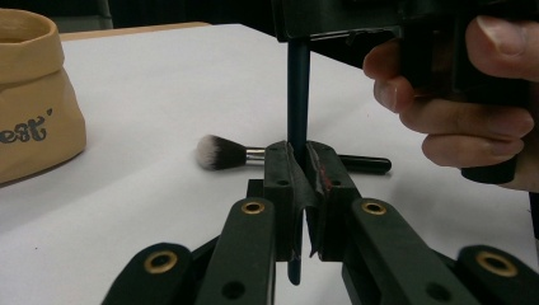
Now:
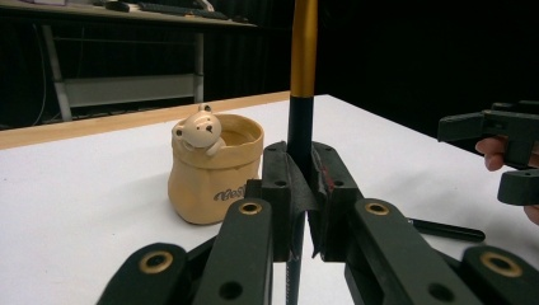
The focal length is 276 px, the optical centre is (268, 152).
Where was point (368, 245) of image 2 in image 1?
on the gripper
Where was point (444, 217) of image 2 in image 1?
[350, 148]
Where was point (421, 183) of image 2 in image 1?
[330, 112]
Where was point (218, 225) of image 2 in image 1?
[2, 189]
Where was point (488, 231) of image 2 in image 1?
[397, 159]
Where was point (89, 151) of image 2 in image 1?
out of view
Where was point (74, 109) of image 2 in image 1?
out of view
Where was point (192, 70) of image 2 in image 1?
[97, 11]
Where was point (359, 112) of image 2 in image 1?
[273, 41]
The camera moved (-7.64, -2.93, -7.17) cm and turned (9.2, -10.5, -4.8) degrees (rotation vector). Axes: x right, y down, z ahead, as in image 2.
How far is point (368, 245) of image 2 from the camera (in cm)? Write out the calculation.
In image 1: it moves with the camera, so can't triangulate
Depth by eye ~ 6.2 cm
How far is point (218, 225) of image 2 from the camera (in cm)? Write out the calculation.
In image 1: (2, 189)
Lens distortion: small
Corrected for the turn = (2, 189) rotated by (-9.2, 10.5, 4.8) degrees = (77, 209)
Disparity in x = 77 - 218 = -141 px
Pixels from centre = 77 - 268 = -191 px
Depth = (focal length * move right - pixels from centre * move ahead) / disparity = (276 * (-7.64) - (-191) * (-7.17)) / (-141) = (-2108.64 - 1369.47) / (-141) = -3478.11 / (-141) = 24.7 cm
